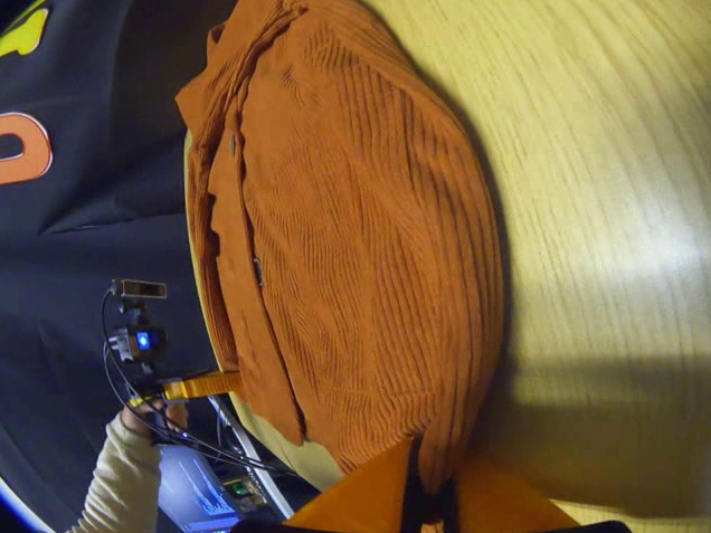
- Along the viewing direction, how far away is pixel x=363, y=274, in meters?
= 0.139
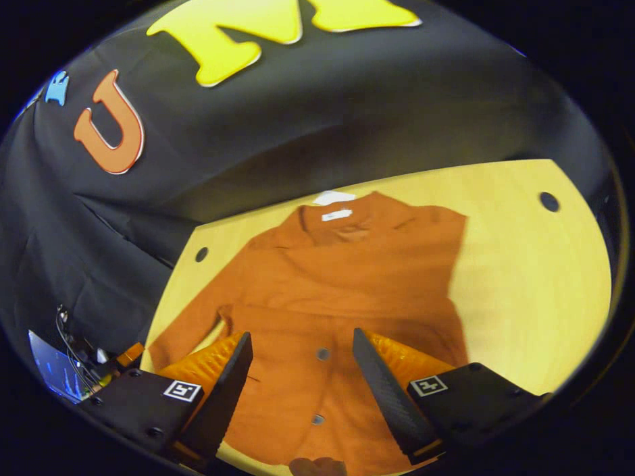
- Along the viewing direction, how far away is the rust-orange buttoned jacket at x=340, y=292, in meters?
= 0.303
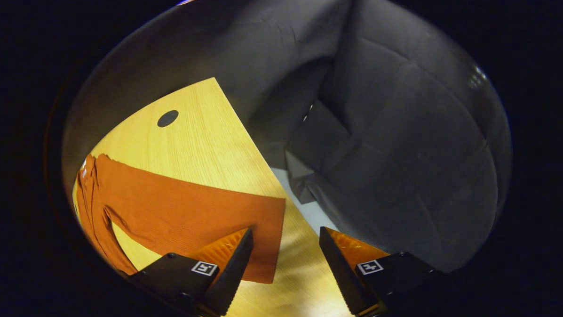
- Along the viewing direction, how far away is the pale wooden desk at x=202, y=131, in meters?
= 0.206
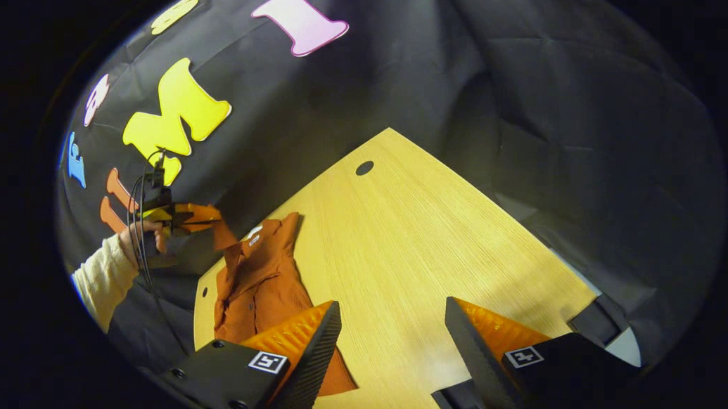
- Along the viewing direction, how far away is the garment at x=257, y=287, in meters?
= 0.497
